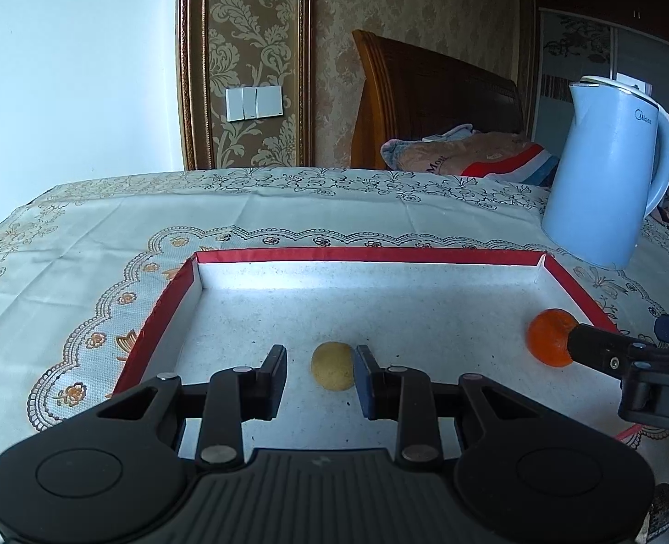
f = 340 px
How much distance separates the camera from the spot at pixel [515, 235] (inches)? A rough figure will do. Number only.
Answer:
16
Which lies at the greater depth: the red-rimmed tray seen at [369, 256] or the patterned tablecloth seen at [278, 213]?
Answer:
patterned tablecloth
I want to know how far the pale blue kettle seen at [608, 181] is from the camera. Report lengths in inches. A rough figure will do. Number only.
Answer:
12
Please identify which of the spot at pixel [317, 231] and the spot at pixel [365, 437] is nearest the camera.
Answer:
spot at pixel [365, 437]
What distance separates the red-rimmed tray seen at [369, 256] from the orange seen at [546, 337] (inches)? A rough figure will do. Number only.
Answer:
6
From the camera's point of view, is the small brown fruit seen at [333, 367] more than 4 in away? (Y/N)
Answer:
Y
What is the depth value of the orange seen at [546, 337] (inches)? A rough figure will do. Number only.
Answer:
8
